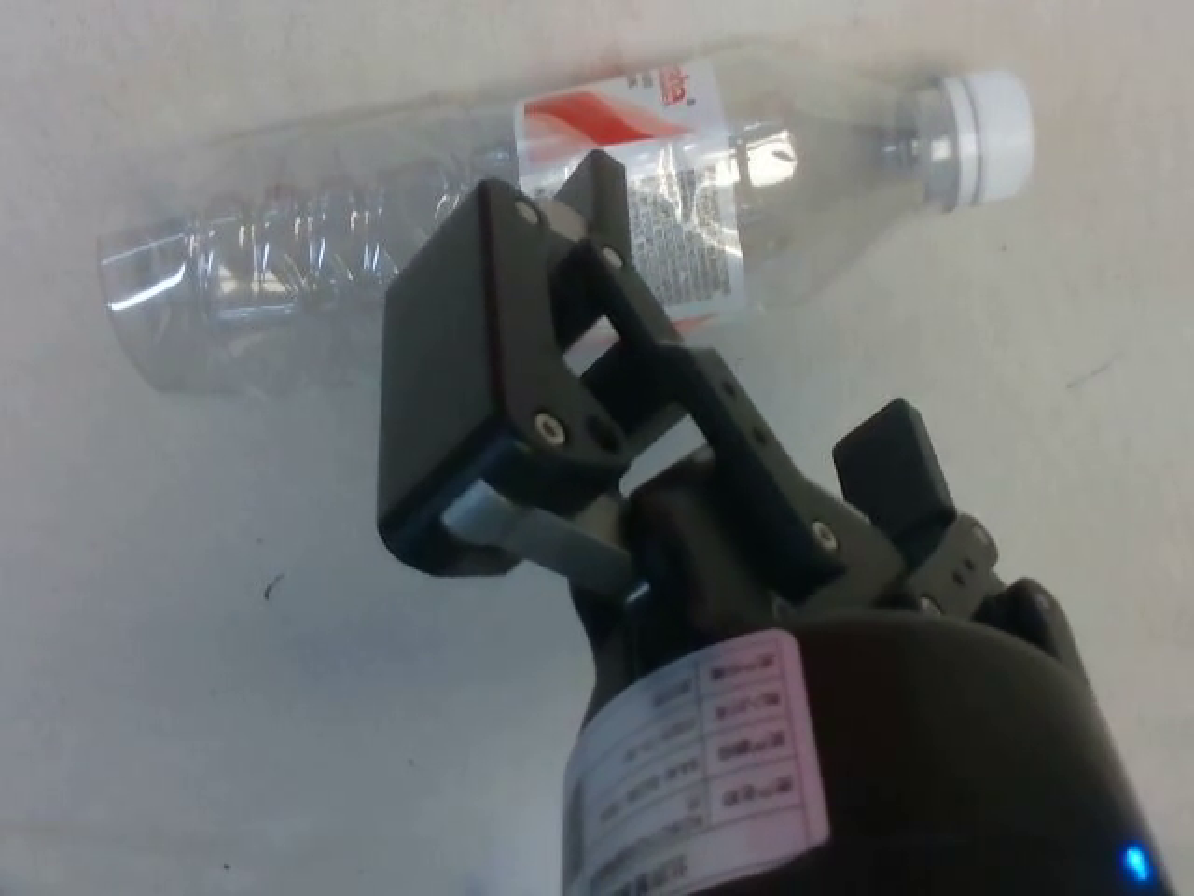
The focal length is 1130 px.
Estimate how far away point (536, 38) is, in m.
0.296
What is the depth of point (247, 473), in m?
0.393
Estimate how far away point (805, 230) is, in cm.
27.6
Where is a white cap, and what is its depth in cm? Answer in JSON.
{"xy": [993, 111], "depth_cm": 27.0}
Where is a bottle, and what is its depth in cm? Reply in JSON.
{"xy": [765, 157], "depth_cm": 26.0}
